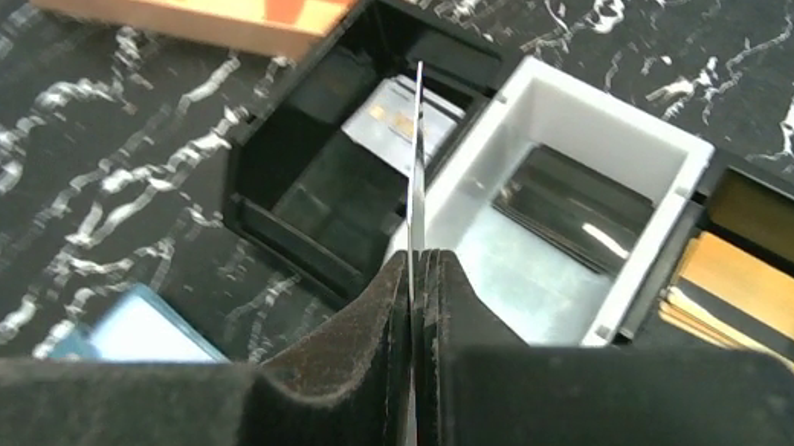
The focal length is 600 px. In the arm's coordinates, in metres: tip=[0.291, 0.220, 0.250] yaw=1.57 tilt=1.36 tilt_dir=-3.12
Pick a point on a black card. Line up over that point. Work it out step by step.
Black card: pixel (573, 206)
Spot straight below the gripper: (469, 399)
Error right in the image: about 0.072 m
Error up in the image: about 0.118 m
Image right, in the arm's axes = (cos(yaw), sin(yaw)) = (cos(1.57), sin(1.57)) = (0.001, 1.000)
Image up, in the arm's axes = (-sin(yaw), cos(yaw)) = (-1.000, 0.001)
Move = error right * image right + error up * image up = 0.072 * (0.001, 1.000) + 0.118 * (-1.000, 0.001) = (-0.118, 0.072) m
Goal = tip + move = (0.291, 0.220) + (-0.118, 0.072) = (0.173, 0.292) m
Distance to move = sqrt((-0.118)^2 + 0.072^2) = 0.138 m
Lined up before the move (within 0.02 m)? 0.138 >= 0.02, so no
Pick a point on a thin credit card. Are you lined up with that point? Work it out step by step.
Thin credit card: pixel (385, 127)
Spot straight below the gripper: (469, 399)
Error right in the image: about -0.055 m
Error up in the image: about 0.185 m
Image right, in the arm's axes = (cos(yaw), sin(yaw)) = (cos(1.57), sin(1.57)) = (0.001, 1.000)
Image up, in the arm's axes = (-sin(yaw), cos(yaw)) = (-1.000, 0.001)
Move = error right * image right + error up * image up = -0.055 * (0.001, 1.000) + 0.185 * (-1.000, 0.001) = (-0.185, -0.055) m
Goal = tip + move = (0.291, 0.220) + (-0.185, -0.055) = (0.106, 0.165) m
Distance to move = sqrt((-0.185)^2 + (-0.055)^2) = 0.193 m
Lined up (within 0.02 m)? 0.193 >= 0.02, so no
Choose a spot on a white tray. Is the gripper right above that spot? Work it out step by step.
White tray: pixel (657, 150)
Spot straight below the gripper: (469, 399)
Error right in the image: about 0.115 m
Error up in the image: about 0.124 m
Image right, in the arm's axes = (cos(yaw), sin(yaw)) = (cos(1.57), sin(1.57)) = (0.001, 1.000)
Image up, in the arm's axes = (-sin(yaw), cos(yaw)) = (-1.000, 0.001)
Move = error right * image right + error up * image up = 0.115 * (0.001, 1.000) + 0.124 * (-1.000, 0.001) = (-0.124, 0.115) m
Goal = tip + move = (0.291, 0.220) + (-0.124, 0.115) = (0.167, 0.335) m
Distance to move = sqrt((-0.124)^2 + 0.115^2) = 0.169 m
Lined up (within 0.02 m)? 0.169 >= 0.02, so no
